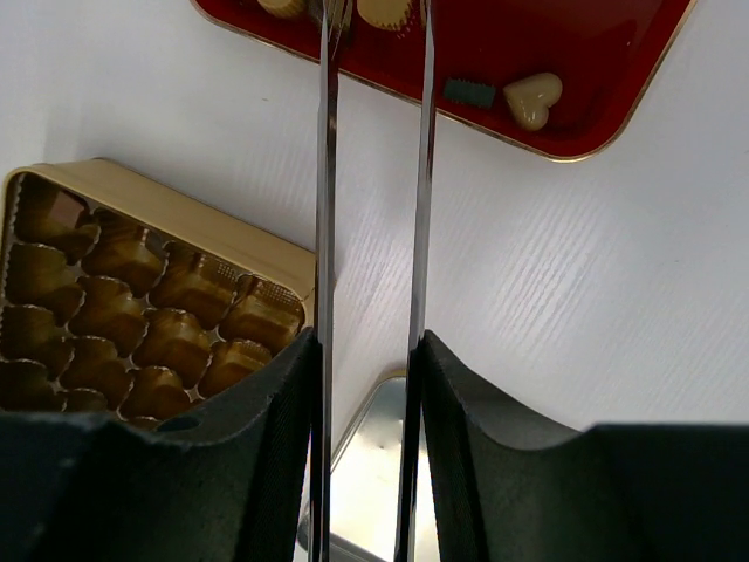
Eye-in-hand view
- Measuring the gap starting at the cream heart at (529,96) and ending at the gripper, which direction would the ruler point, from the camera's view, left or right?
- Left.
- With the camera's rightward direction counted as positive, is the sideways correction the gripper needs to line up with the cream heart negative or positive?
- Positive.
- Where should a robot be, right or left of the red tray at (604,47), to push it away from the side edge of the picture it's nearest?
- Right.
